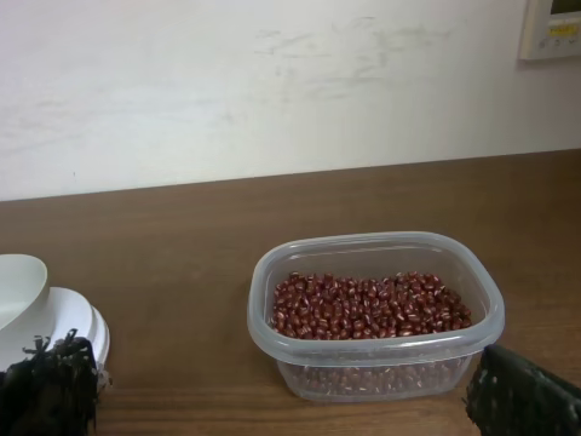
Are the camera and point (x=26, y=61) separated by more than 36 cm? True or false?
true

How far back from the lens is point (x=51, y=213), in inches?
~23.0 in

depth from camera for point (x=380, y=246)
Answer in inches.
~12.3 in

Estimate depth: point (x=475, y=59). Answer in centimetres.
~54.6 cm

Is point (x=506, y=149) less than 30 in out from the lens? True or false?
true

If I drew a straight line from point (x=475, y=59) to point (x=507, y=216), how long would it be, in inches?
~9.3 in

